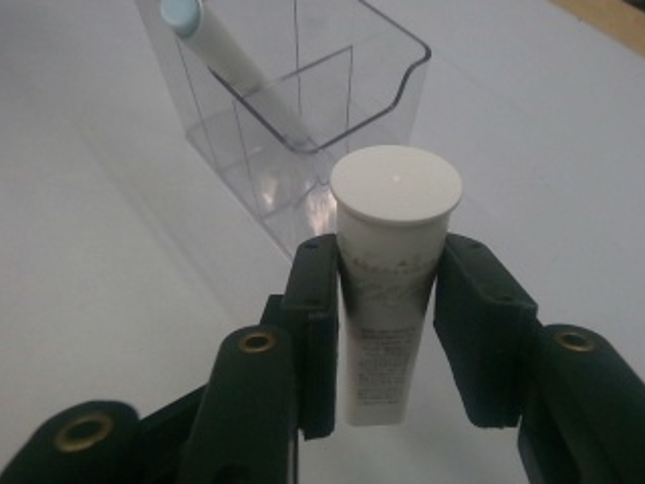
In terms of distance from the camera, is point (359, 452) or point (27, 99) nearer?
point (359, 452)

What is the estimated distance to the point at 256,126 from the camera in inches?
6.20

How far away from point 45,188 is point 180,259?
91 millimetres

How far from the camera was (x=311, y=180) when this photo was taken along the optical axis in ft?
0.517

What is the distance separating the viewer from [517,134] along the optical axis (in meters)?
0.275

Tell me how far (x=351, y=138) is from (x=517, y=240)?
128 millimetres

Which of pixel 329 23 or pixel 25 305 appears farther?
pixel 25 305

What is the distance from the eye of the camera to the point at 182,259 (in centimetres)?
22.3

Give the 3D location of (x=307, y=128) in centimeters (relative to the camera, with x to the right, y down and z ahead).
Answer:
(-0.7, -5.2, 20.1)

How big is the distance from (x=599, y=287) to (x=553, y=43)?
0.210 meters

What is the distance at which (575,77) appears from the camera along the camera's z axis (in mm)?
305

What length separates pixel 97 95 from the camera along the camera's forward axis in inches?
11.19

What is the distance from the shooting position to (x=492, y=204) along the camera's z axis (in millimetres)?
244

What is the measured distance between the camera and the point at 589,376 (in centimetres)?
5.6

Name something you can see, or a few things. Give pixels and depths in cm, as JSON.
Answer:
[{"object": "white tube", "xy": [390, 291], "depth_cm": 8.4}]

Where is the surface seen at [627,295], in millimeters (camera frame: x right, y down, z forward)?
(156, 27, 216)

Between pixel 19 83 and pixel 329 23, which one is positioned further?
pixel 19 83

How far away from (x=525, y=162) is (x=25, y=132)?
0.988 feet
